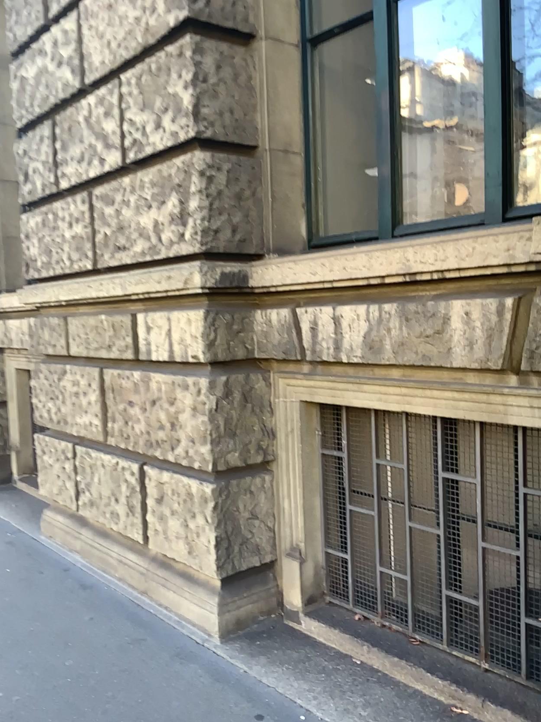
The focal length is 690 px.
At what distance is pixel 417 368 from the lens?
8.64ft

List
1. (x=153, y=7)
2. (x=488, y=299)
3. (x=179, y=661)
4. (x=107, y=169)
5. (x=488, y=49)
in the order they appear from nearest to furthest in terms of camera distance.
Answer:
(x=488, y=299), (x=488, y=49), (x=179, y=661), (x=153, y=7), (x=107, y=169)

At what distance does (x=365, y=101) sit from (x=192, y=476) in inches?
86.2

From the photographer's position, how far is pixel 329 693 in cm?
275

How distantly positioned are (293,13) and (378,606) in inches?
112

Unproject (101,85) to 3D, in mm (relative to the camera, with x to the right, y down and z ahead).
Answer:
(-919, -1497, 3740)

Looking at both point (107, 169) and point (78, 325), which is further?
point (78, 325)

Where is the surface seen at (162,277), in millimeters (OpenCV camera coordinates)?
(-533, -416, 3426)

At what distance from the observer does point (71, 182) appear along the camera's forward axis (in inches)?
162

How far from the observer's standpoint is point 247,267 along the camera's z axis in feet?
10.6

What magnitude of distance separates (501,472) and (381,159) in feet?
4.69

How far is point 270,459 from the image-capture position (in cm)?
338

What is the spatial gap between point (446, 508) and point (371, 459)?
43cm

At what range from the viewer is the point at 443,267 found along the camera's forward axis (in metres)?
2.32

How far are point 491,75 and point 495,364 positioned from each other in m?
1.12

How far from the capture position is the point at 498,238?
6.49 feet

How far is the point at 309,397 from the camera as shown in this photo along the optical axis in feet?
10.1

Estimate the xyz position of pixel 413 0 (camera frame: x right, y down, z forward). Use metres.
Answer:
(0.61, -1.54, 2.95)

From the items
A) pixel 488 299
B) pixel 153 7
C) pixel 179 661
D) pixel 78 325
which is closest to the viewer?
pixel 488 299

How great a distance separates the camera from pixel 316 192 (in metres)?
3.77

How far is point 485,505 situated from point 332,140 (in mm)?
2159

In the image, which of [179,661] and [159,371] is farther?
[159,371]

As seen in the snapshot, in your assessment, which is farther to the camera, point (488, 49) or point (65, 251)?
point (65, 251)
